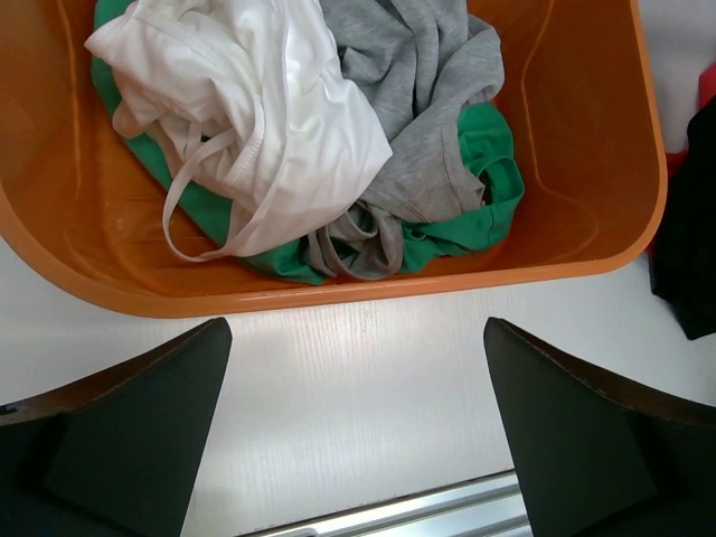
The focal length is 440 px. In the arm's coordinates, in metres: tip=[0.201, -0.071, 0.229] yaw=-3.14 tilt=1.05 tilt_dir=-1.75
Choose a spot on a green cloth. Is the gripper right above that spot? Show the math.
Green cloth: pixel (483, 131)
Where the gripper would land: (277, 331)
Gap right in the image: about 0.176 m
Gap up in the image: about 0.182 m
Image right, in the arm's axes = (cos(yaw), sin(yaw)) = (cos(-3.14), sin(-3.14)) = (-1.000, -0.002)
Image up, in the arm's axes = (-sin(yaw), cos(yaw)) = (0.002, -1.000)
Move = gap right * image right + gap up * image up = 0.176 * (-1.000, -0.002) + 0.182 * (0.002, -1.000) = (-0.176, -0.182) m
Goal = tip + move = (0.201, -0.071) + (-0.176, -0.182) = (0.025, -0.253) m
Distance to move = sqrt((-0.176)^2 + (-0.182)^2) = 0.253 m
Lined up (within 0.02 m)? 0.253 >= 0.02, so no
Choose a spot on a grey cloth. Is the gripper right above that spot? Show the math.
Grey cloth: pixel (421, 58)
Where the gripper would land: (277, 331)
Gap right in the image: about 0.067 m
Gap up in the image: about 0.168 m
Image right, in the arm's axes = (cos(yaw), sin(yaw)) = (cos(-3.14), sin(-3.14)) = (-1.000, -0.002)
Image up, in the arm's axes = (-sin(yaw), cos(yaw)) = (0.002, -1.000)
Move = gap right * image right + gap up * image up = 0.067 * (-1.000, -0.002) + 0.168 * (0.002, -1.000) = (-0.067, -0.168) m
Goal = tip + move = (0.201, -0.071) + (-0.067, -0.168) = (0.134, -0.239) m
Distance to move = sqrt((-0.067)^2 + (-0.168)^2) = 0.181 m
Lined up (within 0.02 m)? 0.181 >= 0.02, so no
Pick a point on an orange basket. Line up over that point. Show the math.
Orange basket: pixel (81, 206)
Where the gripper would land: (277, 331)
Gap right in the image: about -0.131 m
Gap up in the image: about 0.076 m
Image right, in the arm's axes = (cos(yaw), sin(yaw)) = (cos(-3.14), sin(-3.14)) = (-1.000, -0.002)
Image up, in the arm's axes = (-sin(yaw), cos(yaw)) = (0.002, -1.000)
Move = gap right * image right + gap up * image up = -0.131 * (-1.000, -0.002) + 0.076 * (0.002, -1.000) = (0.131, -0.076) m
Goal = tip + move = (0.201, -0.071) + (0.131, -0.076) = (0.332, -0.147) m
Distance to move = sqrt(0.131^2 + (-0.076)^2) = 0.151 m
Lined up already (within 0.02 m)? 0.151 >= 0.02, so no
